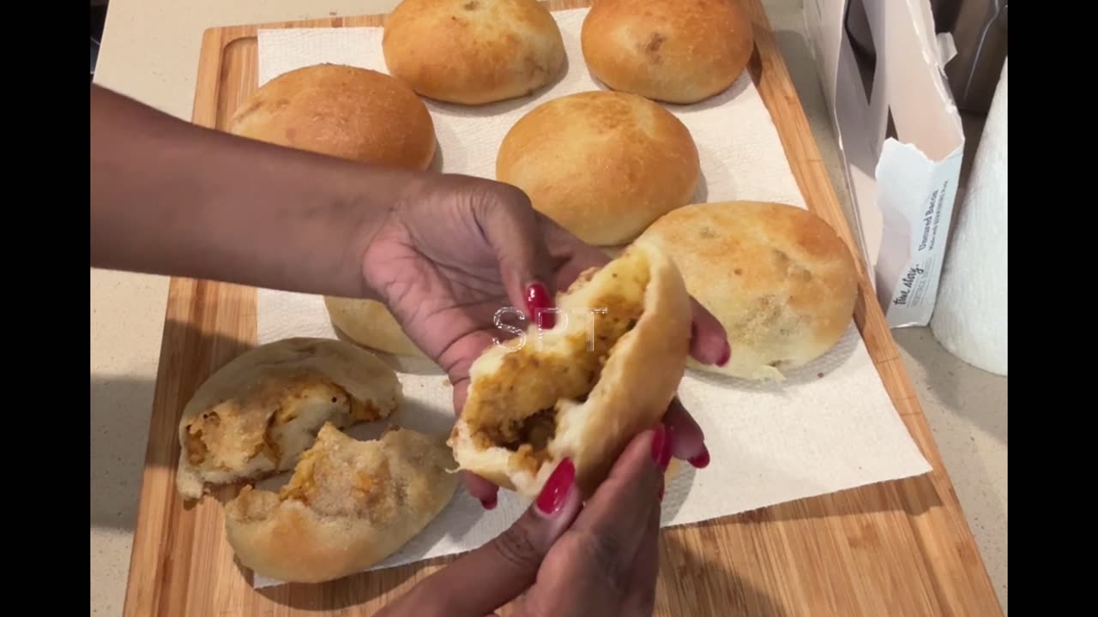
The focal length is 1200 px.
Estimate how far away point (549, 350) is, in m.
0.47
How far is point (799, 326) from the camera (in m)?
0.61
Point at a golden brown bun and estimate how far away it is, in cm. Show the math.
Position in the image: (580, 378)
Edge pixels: (479, 475), (681, 279)
Size in the image = √((681 − 479)² + (475 − 279)²) = 281 px
True size ≈ 11.0 cm
Distance from the camera = focal length × true size ÷ size in the image = 1200 × 11.0 ÷ 281 = 47.0 cm
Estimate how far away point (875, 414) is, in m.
0.61
